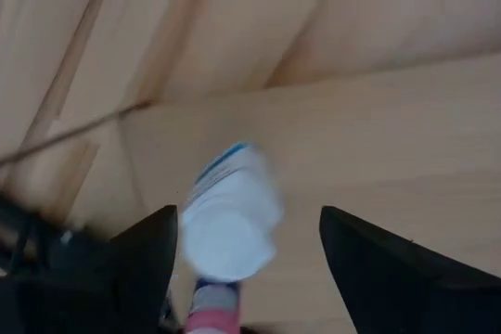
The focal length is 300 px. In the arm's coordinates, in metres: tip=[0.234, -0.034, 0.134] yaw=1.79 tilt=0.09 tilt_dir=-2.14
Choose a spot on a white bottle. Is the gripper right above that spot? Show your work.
White bottle: pixel (234, 212)
Where the gripper would land: (250, 181)
Error right in the picture ≈ -0.007 m
Error up in the picture ≈ -0.010 m
Picture right, in the arm's axes = (cos(yaw), sin(yaw)) = (cos(1.79), sin(1.79)) = (-0.217, 0.976)
Picture up, in the arm's axes = (-sin(yaw), cos(yaw)) = (-0.976, -0.217)
Move = error right × picture right + error up × picture up = -0.007 × (-0.217, 0.976) + (-0.010) × (-0.976, -0.217) = (0.011, -0.005) m
New position = tip + move = (0.234, -0.034) + (0.011, -0.005) = (0.245, -0.039) m
Distance to move = √(0.011² + (-0.005)²) = 0.012 m
Lined up (within 0.02 m)? 0.012 < 0.02, so yes
